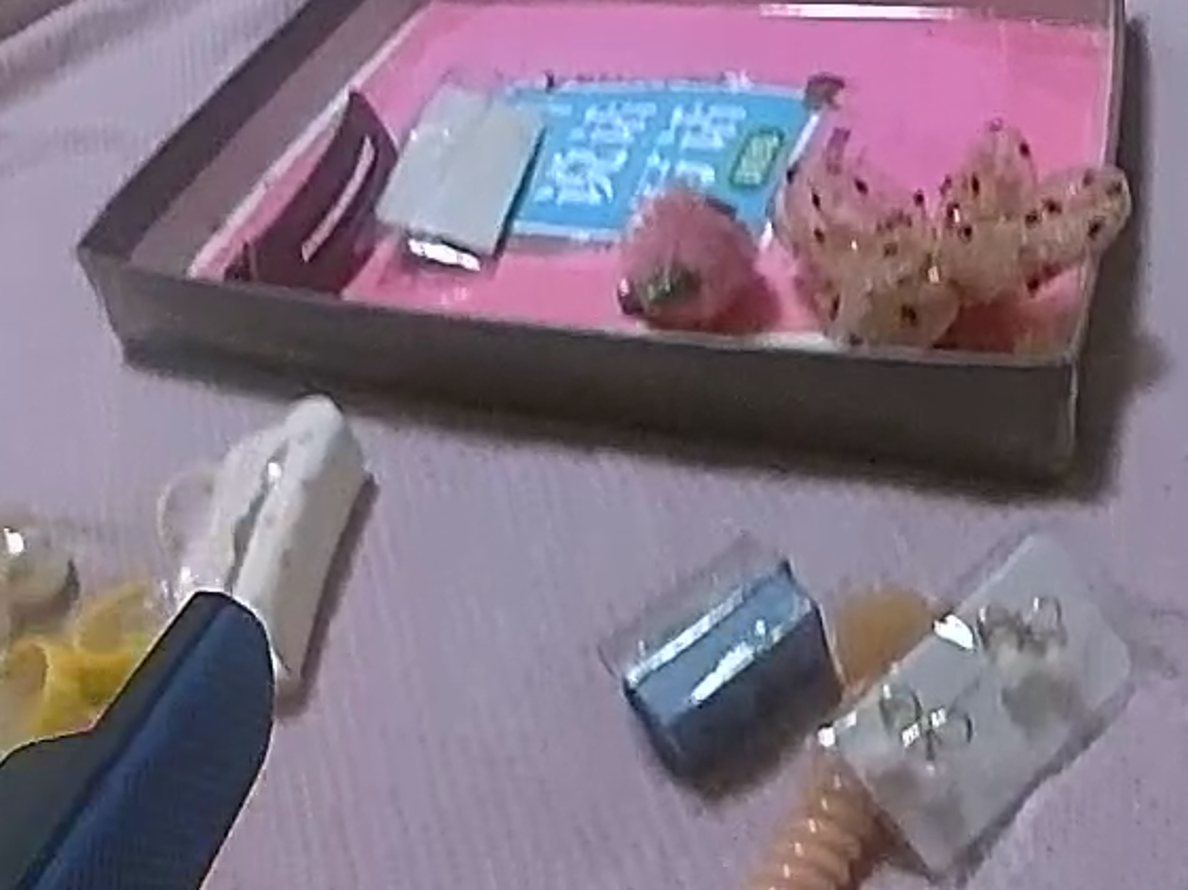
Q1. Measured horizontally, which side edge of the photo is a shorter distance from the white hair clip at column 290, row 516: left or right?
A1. left

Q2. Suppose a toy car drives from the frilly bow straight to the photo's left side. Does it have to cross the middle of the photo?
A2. yes

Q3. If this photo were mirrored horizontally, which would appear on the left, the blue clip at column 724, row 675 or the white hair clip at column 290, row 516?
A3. the blue clip

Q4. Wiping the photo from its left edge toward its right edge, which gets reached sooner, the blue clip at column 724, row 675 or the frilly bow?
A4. the blue clip

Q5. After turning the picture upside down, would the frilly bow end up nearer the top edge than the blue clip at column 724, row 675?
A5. no

